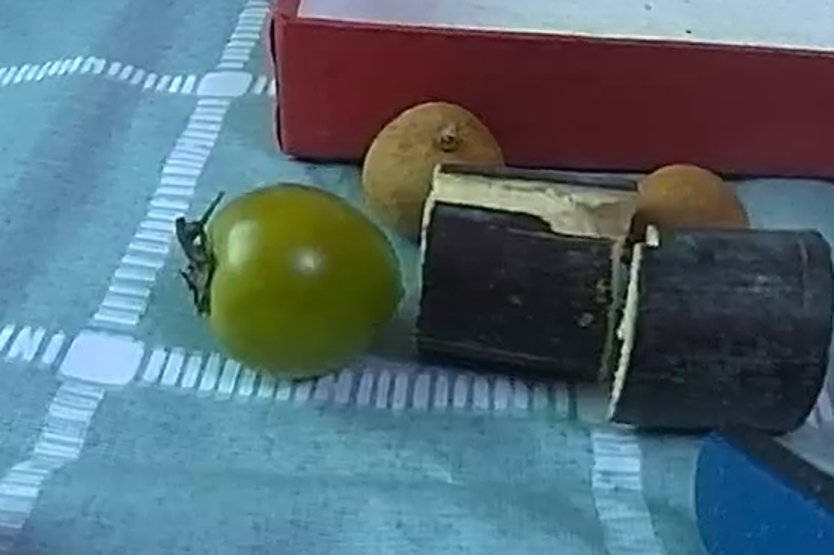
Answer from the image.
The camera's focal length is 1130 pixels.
**Question:** I want a half-size crop that includes the part of the red box @ 748,5. Which half do I discard, left or right?
**Answer:** left

**Question:** Because of the green tomato @ 288,269, which side of the frame is the safe lane, right or left?
**Answer:** right

**Question:** Sorting the image centre and the red box @ 748,5 by x descending, which comes first, the centre or the object?
**Answer:** the object

